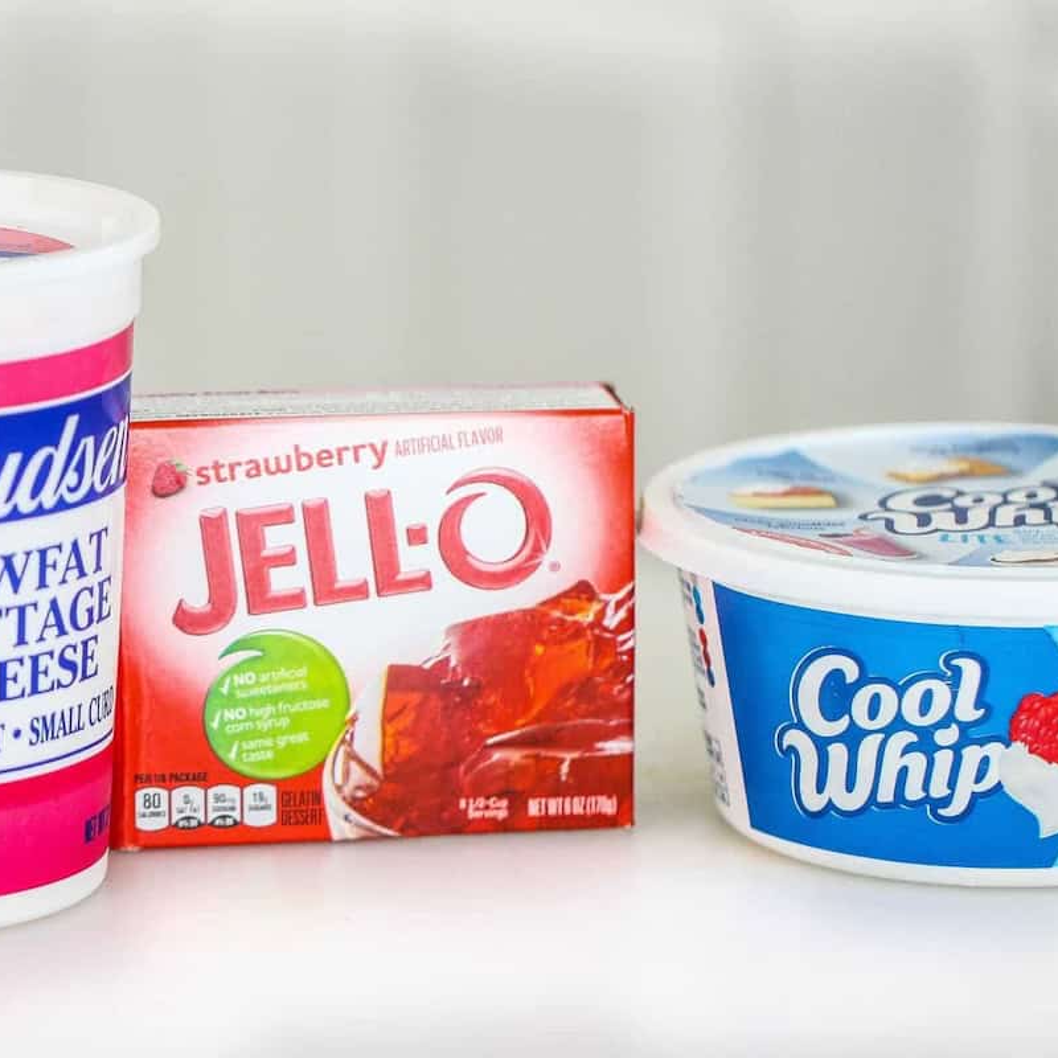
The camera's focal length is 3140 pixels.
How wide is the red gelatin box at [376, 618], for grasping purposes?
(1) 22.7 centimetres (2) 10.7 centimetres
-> 2
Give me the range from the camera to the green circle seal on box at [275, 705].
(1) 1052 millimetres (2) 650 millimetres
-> 2
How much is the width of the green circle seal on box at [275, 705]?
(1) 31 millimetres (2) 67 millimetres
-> 1
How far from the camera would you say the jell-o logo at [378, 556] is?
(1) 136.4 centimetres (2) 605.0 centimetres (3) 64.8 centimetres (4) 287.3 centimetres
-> 3
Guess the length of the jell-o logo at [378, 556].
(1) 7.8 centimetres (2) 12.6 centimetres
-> 1
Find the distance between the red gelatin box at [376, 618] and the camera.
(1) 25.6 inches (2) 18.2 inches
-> 1
